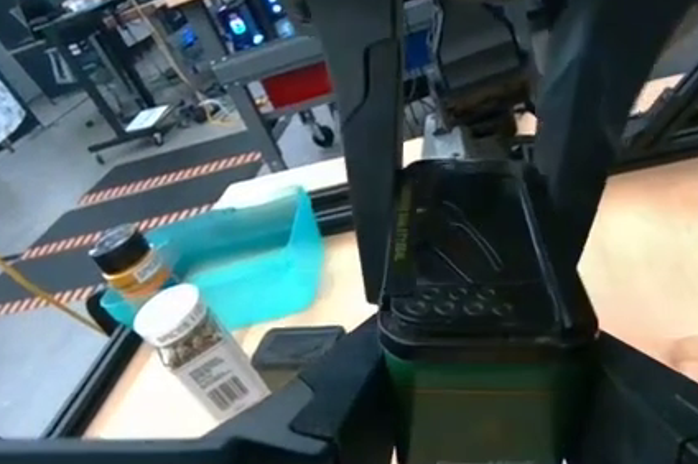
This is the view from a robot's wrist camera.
(1) Does a 92 millimetres opening suffice to grasp the black lid at pixel (x=122, y=247) across its width? True or false?
Solution: True
(2) I'd like the distance from the camera to the black lid at pixel (x=122, y=247).
Solution: About 443 millimetres from the camera.
(3) Find the real distance, not the image one, between the white-lidded spice jar at pixel (x=176, y=324) and the black lid at pixel (x=122, y=247).
Solution: It comes to 150 millimetres.
(4) Range to the white-lidded spice jar at pixel (x=176, y=324)?
Solution: Depth: 337 millimetres.
